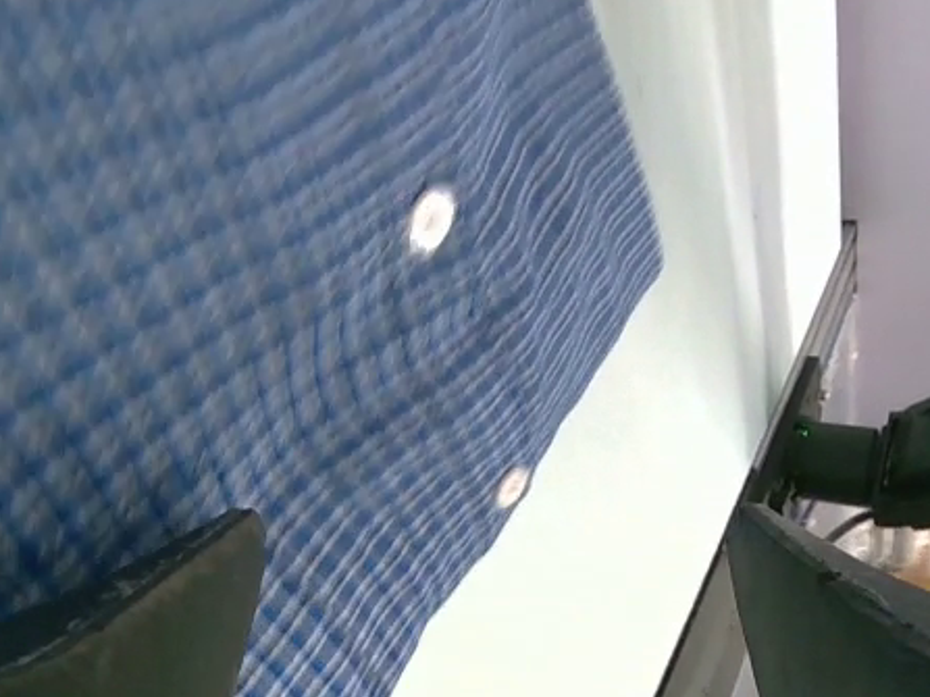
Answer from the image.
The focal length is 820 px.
the blue shirt at (140, 302) lateral offset relative to the gripper (millimetres): left: 55
jaw tips to the blue shirt at (140, 302) forward along the gripper's axis (millimetres): 15
